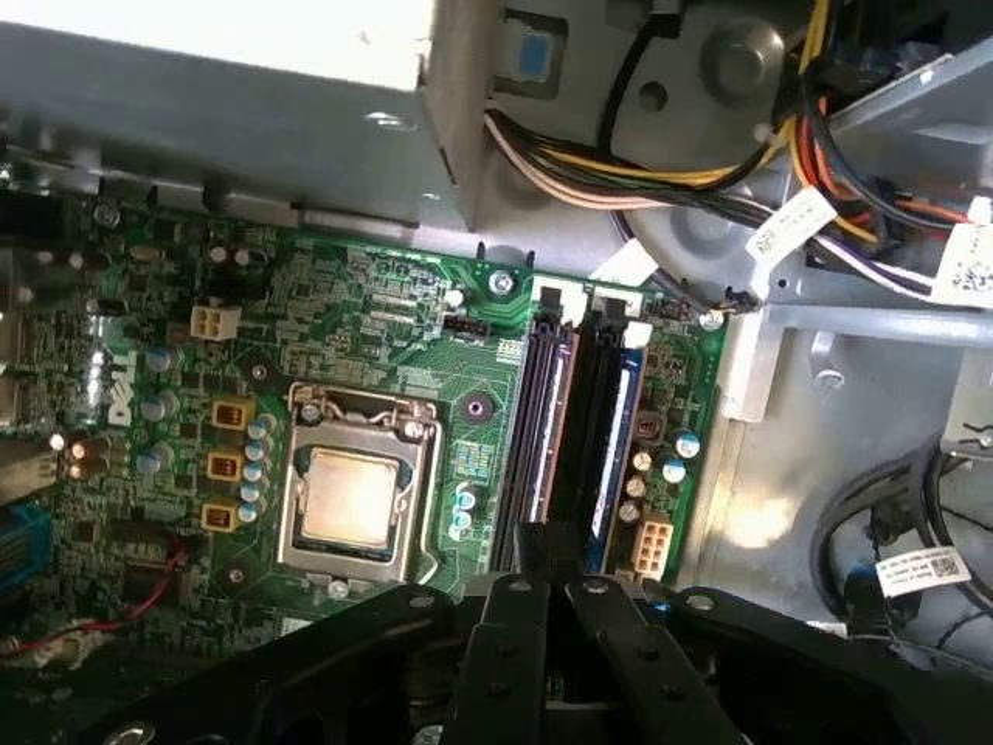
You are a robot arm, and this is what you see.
Is the pixel column number of the motherboard located at <276, 426> higher than that of the image's centre column?
no
With the camera turning rightward, would whatever is at the centre of the current view leave the shot later or earlier than the motherboard located at <276, 426>?
later
